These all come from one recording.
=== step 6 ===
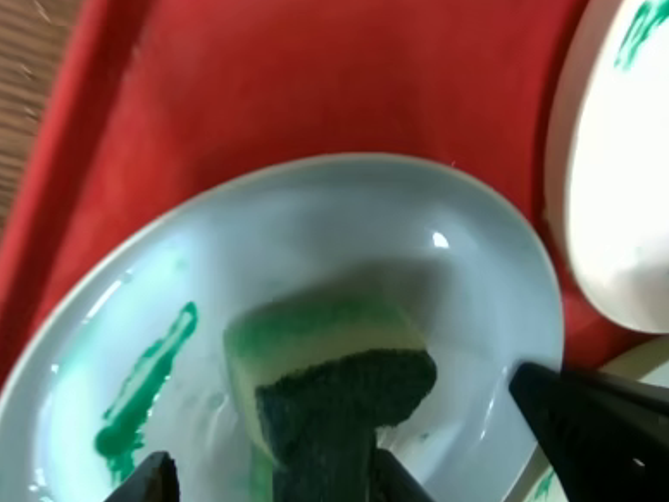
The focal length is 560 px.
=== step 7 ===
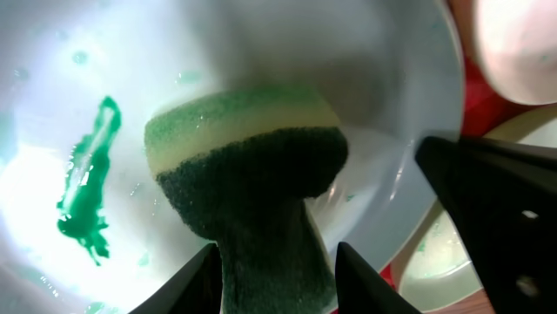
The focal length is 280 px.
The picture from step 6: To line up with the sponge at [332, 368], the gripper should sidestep right.
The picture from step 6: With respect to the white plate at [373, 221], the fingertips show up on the left side of the frame.
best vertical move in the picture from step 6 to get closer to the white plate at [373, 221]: up
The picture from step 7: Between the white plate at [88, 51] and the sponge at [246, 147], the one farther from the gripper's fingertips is the white plate.
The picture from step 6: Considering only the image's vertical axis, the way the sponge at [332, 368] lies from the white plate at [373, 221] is down.
